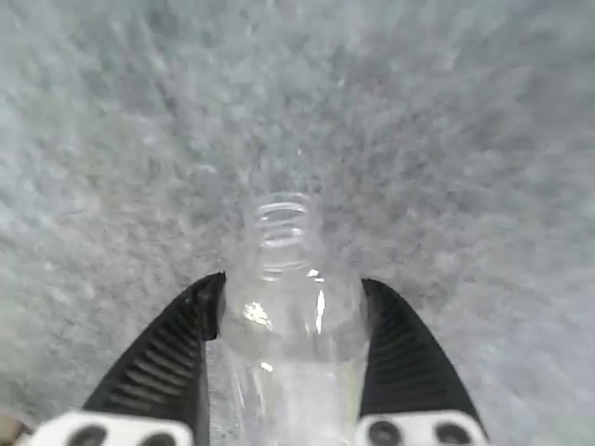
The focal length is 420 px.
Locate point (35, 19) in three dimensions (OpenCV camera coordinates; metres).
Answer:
(-0.077, -0.058, 0.119)

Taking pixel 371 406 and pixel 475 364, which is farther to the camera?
pixel 475 364

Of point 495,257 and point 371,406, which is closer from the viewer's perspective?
point 371,406

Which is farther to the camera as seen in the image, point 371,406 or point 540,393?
point 540,393

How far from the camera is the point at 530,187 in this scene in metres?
0.137

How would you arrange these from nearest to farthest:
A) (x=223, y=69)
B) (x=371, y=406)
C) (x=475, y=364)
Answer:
(x=371, y=406), (x=223, y=69), (x=475, y=364)

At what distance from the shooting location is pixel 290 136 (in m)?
0.132

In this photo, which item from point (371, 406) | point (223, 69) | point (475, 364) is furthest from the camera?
point (475, 364)

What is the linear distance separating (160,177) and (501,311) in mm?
134

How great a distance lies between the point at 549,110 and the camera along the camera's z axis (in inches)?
4.93

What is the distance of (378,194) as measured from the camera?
140mm

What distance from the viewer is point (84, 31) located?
0.120 metres

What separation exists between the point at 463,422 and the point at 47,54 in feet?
0.472

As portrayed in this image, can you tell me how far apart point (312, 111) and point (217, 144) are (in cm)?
3.2

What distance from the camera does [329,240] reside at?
14.4 cm

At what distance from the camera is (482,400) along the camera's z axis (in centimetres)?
18.1

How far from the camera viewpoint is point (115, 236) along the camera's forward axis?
15.2cm

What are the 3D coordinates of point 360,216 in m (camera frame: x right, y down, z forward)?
(0.019, -0.003, 0.144)

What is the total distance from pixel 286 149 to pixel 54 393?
15.9 centimetres

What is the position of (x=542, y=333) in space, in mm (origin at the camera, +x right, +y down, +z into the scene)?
(92, 43, 165)

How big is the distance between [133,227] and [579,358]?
18.2 centimetres

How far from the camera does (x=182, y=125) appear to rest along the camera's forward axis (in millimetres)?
131

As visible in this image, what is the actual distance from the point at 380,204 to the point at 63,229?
11.3cm
